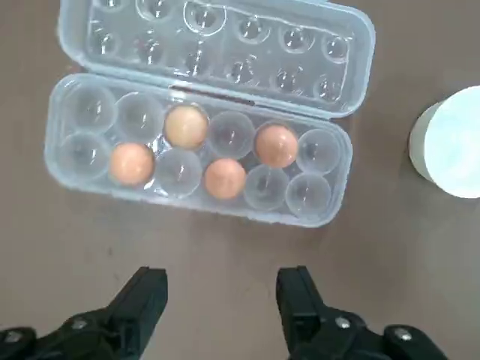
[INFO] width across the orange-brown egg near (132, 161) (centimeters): 4.0
